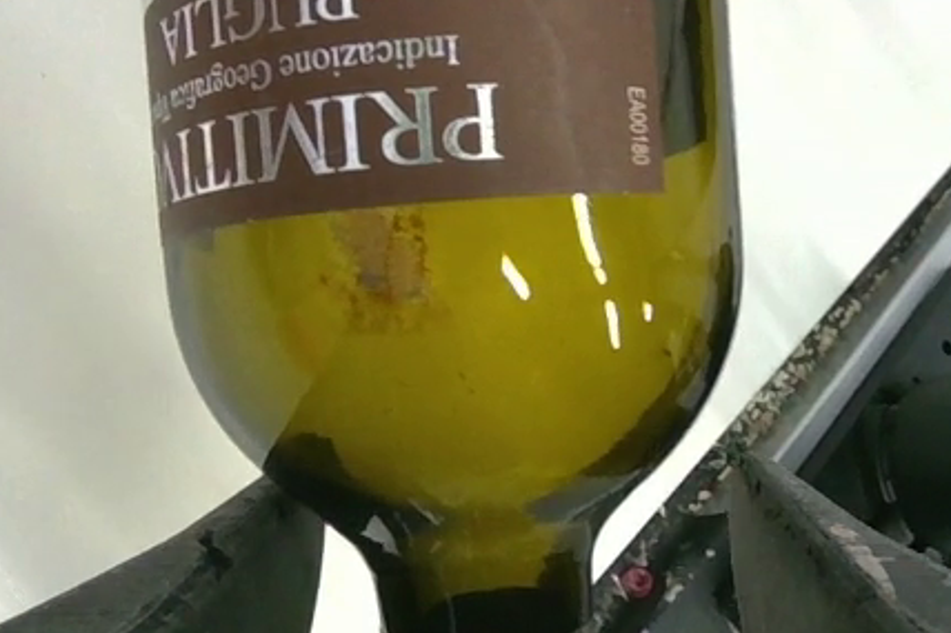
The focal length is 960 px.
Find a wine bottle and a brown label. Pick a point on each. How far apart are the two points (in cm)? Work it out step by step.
Wine bottle: pixel (447, 201), depth: about 9.4 cm
Brown label: pixel (401, 63), depth: about 9.3 cm
Offset in the image plane: about 1.4 cm
Depth offset = 9.4 - 9.3 = 0.1 cm
Distance = sqrt(offset in the image plane^2 + depth offset^2) = sqrt(1.4^2 + 0.1^2) = 1.4 cm
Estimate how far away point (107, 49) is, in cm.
24.0
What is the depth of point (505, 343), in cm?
9.6
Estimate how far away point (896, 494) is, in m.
0.32
